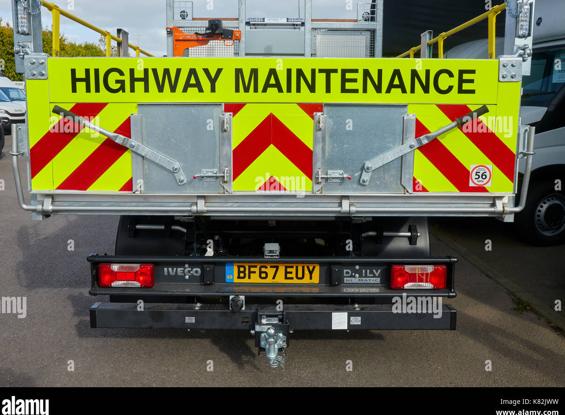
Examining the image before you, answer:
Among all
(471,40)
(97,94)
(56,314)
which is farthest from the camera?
(471,40)

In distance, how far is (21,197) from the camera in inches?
118

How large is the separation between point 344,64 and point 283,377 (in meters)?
2.05

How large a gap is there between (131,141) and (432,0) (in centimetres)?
739

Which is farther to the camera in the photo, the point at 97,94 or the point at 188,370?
the point at 188,370

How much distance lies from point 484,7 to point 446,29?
741 millimetres

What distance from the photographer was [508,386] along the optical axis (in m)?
3.39

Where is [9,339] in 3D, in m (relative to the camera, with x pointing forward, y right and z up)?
(4.01, -2.11, -1.02)

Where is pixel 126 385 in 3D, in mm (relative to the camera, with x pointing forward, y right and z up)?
(3379, -1019, -1162)

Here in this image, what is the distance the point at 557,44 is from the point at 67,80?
6.04 metres

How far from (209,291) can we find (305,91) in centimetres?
137

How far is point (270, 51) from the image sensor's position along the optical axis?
787cm

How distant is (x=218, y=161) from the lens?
2969 millimetres

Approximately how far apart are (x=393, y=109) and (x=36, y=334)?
3.24 m

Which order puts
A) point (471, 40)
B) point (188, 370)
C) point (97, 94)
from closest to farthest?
point (97, 94)
point (188, 370)
point (471, 40)

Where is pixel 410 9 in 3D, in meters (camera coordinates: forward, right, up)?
(8.88, 2.19, 3.40)

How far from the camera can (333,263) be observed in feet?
10.8

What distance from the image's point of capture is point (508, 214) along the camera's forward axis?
121 inches

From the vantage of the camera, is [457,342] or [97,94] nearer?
[97,94]

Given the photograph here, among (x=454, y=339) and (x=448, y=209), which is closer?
(x=448, y=209)

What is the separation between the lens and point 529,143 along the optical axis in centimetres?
294

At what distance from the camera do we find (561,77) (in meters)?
6.37

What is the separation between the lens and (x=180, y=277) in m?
3.34
